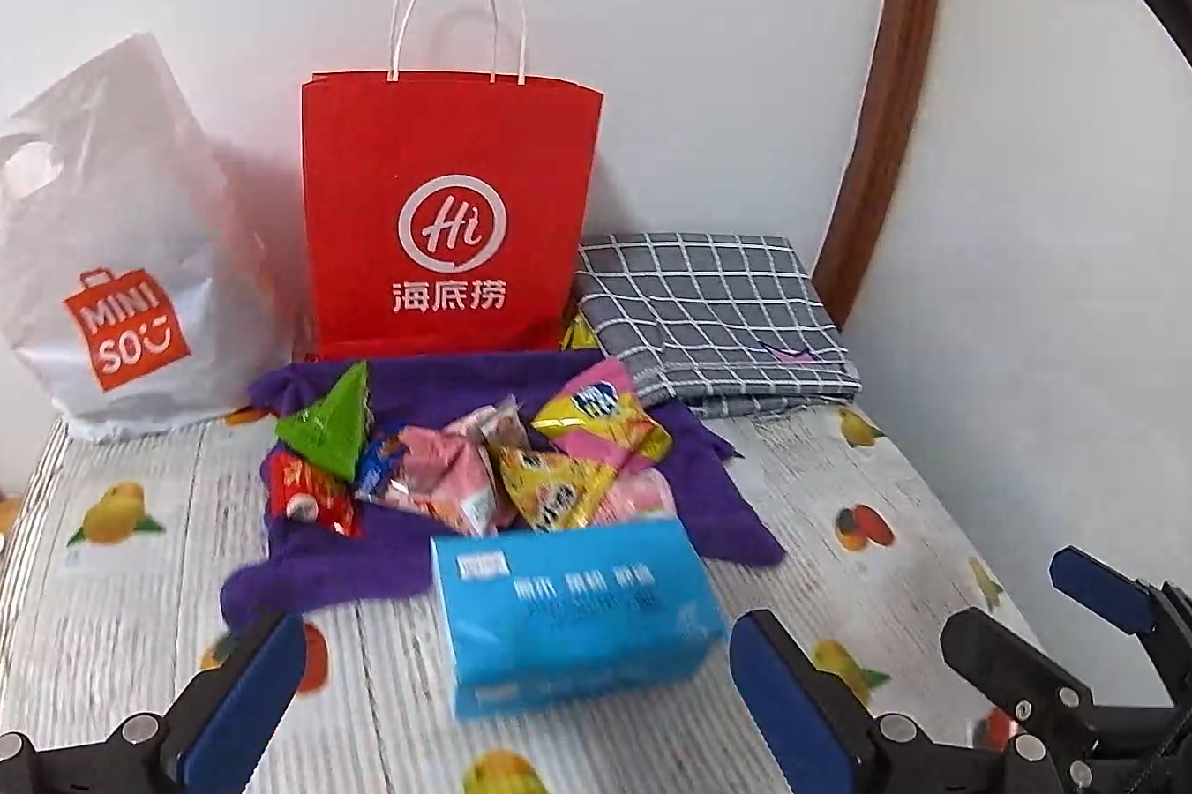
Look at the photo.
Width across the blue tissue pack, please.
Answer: about 10 centimetres
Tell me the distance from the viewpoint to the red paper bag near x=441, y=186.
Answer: about 37 centimetres
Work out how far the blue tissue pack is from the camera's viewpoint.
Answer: about 27 centimetres
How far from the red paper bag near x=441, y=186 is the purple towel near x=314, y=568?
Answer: about 28 centimetres
